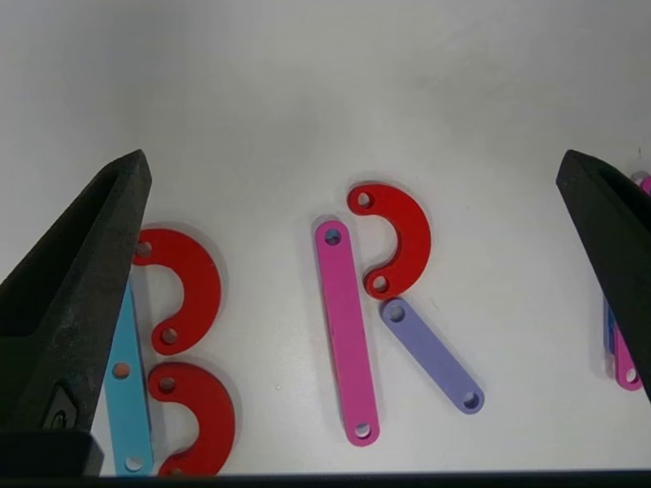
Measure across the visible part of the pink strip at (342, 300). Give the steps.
True size ≈ 13.3 cm
Edges: (330, 221), (364, 445)
Size in the image = √((364 - 330)² + (445 - 221)²) = 227 px
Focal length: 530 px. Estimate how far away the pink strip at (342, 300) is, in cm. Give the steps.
Depth = focal length × true size / size in the image = 530 × 13.3 / 227 = 31.1 cm
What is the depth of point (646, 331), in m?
0.092
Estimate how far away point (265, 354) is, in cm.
30.5
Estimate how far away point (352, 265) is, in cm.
30.5
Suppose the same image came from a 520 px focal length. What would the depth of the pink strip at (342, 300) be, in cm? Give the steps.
Depth = focal length × true size / size in the image = 520 × 13.3 / 227 = 30.5 cm
